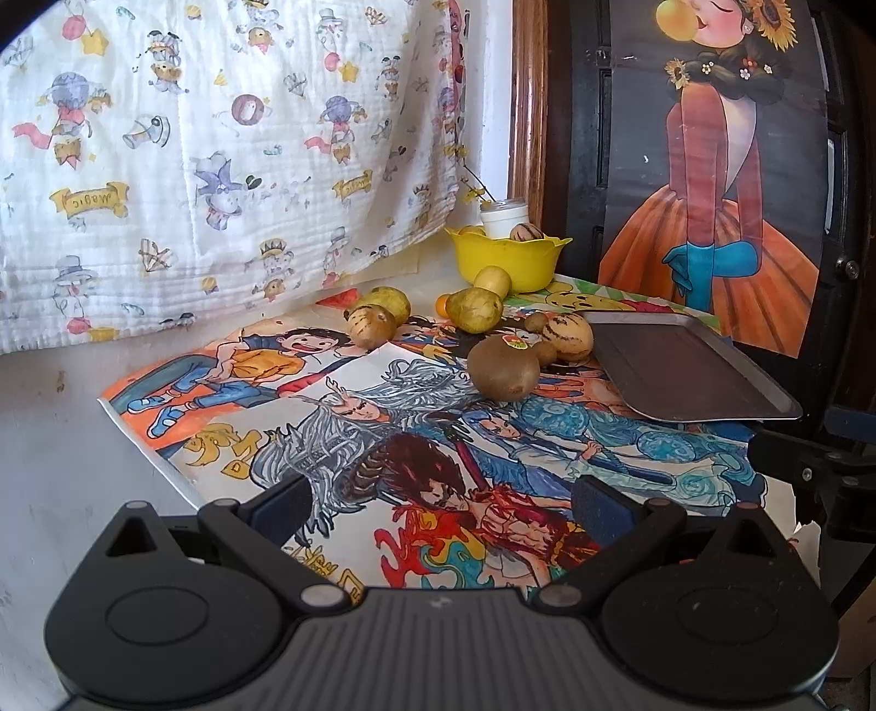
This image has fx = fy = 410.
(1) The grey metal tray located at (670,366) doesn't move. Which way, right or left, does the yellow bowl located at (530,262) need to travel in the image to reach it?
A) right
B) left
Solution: A)
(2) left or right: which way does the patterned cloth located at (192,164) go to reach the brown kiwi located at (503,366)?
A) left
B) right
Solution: B)
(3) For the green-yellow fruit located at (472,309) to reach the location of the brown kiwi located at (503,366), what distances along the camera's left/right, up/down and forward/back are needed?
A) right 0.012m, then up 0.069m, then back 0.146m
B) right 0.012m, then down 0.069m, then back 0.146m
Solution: B)
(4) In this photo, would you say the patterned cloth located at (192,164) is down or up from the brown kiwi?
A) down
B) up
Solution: B)
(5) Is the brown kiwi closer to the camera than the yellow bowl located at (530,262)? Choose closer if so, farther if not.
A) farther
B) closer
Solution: B)
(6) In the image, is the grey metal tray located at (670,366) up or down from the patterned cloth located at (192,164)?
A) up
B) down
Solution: B)
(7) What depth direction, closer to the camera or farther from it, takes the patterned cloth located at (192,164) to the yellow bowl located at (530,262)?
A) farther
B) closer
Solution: A)
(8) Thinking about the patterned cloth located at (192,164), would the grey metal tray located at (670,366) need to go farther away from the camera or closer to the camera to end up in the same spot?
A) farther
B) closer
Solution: B)
